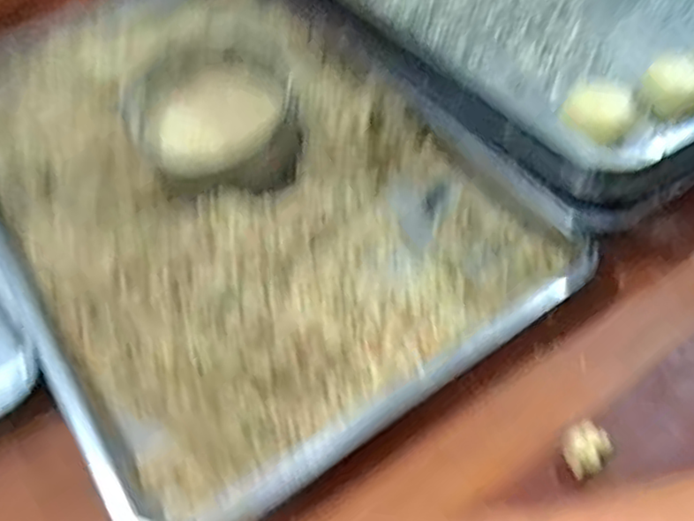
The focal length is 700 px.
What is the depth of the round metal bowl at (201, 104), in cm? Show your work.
Edges: (121, 113), (298, 113)
Actual size ≈ 15.0 cm
Apparent size = 298 − 121 = 177 px
Depth = focal length × actual size / apparent size = 700 × 15.0 / 177 = 59.3 cm
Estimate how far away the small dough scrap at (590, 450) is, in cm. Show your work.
Edges: (575, 424), (598, 473)
Actual size ≈ 3.7 cm
Apparent size = √((598 − 575)² + (473 − 424)²) = 54 px
Depth = focal length × actual size / apparent size = 700 × 3.7 / 54 = 48.0 cm
